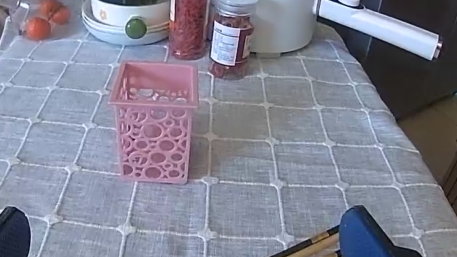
Operator: Which lateral direction should the pink perforated holder at (x=157, y=113) be displaced in so that it is horizontally centred in the frame, the camera remaining stationary?
Robot: right
Operator: In this gripper camera view, is the pink perforated holder at (x=157, y=113) too wide to fit between fingers that open to 50 mm?
Robot: yes
